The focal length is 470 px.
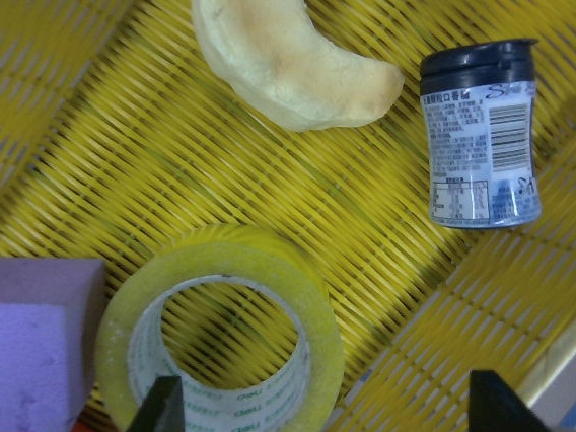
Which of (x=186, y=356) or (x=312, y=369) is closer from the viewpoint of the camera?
(x=312, y=369)

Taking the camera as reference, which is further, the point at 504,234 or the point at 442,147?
the point at 504,234

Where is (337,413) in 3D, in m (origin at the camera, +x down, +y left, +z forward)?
(0.116, -0.029, 0.277)

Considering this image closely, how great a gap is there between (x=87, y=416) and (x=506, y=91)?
0.854 ft

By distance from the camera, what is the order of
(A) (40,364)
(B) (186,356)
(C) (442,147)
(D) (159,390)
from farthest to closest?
(B) (186,356) > (C) (442,147) > (A) (40,364) > (D) (159,390)

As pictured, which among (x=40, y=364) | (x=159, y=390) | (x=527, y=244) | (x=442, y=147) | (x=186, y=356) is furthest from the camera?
(x=186, y=356)

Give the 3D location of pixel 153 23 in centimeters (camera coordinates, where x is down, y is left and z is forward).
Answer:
(-9.7, 6.8, 23.8)

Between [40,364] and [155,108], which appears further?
[155,108]

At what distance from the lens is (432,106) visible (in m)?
0.21

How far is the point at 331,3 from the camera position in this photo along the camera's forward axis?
0.23 metres

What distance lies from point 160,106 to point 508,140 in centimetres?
16.8

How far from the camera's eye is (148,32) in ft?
0.78

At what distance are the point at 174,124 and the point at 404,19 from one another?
129 mm

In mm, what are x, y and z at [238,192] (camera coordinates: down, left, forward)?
(-13, 27, 255)

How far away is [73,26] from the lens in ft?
0.72

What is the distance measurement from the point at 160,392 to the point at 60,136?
167mm

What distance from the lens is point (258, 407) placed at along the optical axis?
24.6 centimetres

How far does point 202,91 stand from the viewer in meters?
0.24

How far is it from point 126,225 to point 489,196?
0.18m

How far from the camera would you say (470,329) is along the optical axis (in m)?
0.24

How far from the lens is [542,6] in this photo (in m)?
0.22

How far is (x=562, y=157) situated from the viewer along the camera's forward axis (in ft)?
0.80

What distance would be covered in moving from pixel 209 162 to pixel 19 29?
0.10 metres
